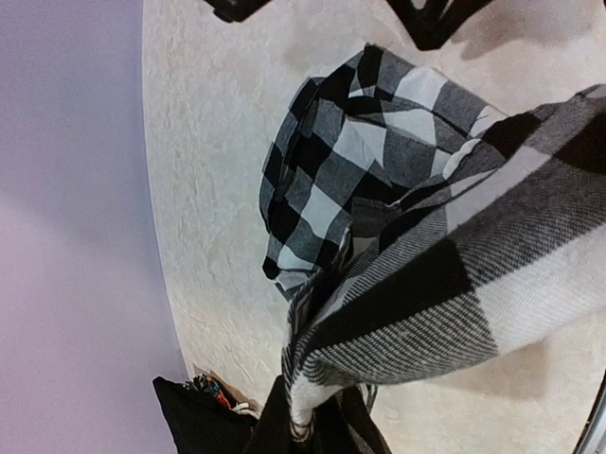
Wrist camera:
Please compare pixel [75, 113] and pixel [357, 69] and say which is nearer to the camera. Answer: pixel [357, 69]
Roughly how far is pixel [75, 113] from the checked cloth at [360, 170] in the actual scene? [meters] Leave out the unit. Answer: 0.55
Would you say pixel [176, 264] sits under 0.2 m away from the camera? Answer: no
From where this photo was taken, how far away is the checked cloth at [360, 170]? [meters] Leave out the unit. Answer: 0.27
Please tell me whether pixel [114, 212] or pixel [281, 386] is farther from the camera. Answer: pixel [114, 212]
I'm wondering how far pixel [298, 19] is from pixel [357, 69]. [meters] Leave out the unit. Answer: 0.10
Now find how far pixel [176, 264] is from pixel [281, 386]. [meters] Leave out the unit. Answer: 0.53
